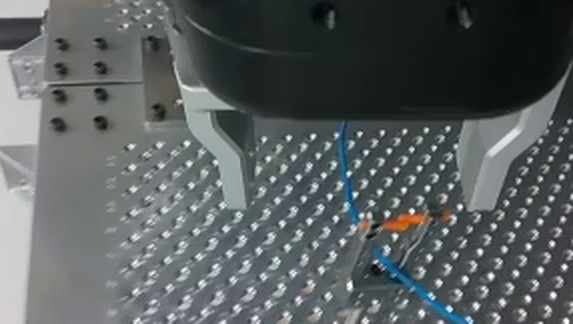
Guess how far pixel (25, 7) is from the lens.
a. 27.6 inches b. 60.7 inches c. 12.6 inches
b.
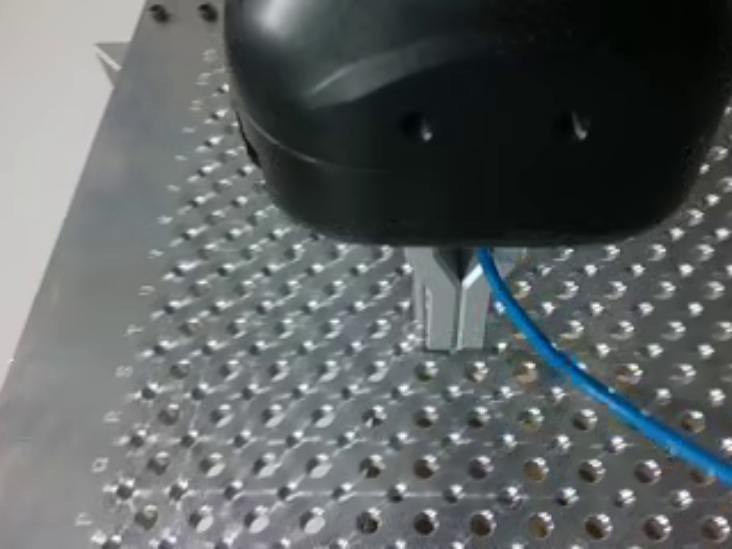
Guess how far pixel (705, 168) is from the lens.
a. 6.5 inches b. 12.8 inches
b.
